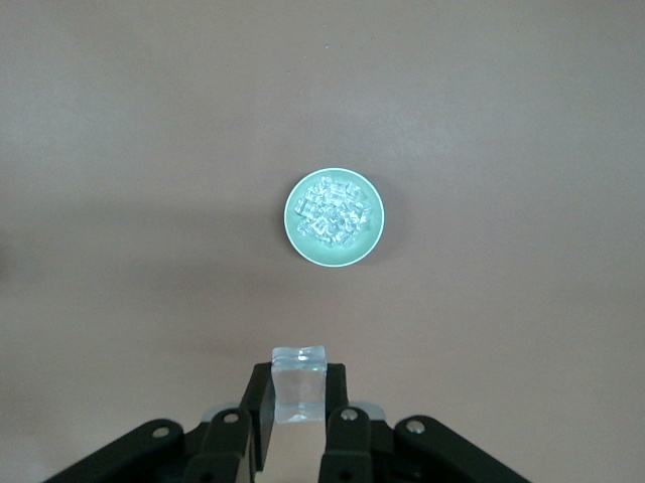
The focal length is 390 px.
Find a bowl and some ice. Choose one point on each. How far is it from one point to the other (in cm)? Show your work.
Bowl: at (324, 256), depth ≈ 55.4 cm
Ice: at (298, 369), depth ≈ 15.1 cm
Gap in the image plane ≈ 3.2 cm
Depth gap = 55.4 − 15.1 = 40.3 cm
Straight-line distance = √(gap in the image plane² + depth gap²) = √(3.2² + 40.3²) = 40.4 cm
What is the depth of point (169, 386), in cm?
63.8
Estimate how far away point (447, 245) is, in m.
0.581
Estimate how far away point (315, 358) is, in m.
0.162
